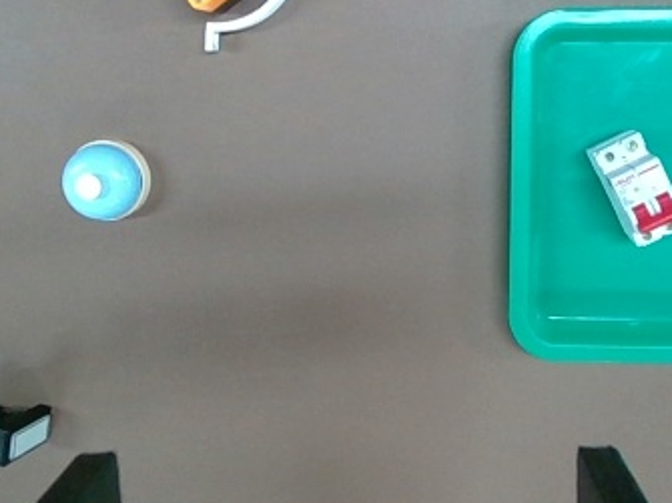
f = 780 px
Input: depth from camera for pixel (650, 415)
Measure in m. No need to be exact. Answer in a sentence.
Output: From the viewpoint of this photo, pixel (650, 415) is 0.62 metres away.
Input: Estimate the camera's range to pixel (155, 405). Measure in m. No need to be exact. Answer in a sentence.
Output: The estimated depth of pixel (155, 405) from the camera is 0.68 metres.
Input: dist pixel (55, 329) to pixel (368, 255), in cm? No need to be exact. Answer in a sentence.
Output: Pixel (368, 255) lies at a distance from pixel (55, 329) of about 27 centimetres.
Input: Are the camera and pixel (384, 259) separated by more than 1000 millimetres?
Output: no
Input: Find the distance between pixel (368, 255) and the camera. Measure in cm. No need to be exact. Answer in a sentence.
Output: Pixel (368, 255) sits 62 centimetres from the camera.
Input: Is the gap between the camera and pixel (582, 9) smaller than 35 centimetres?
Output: no
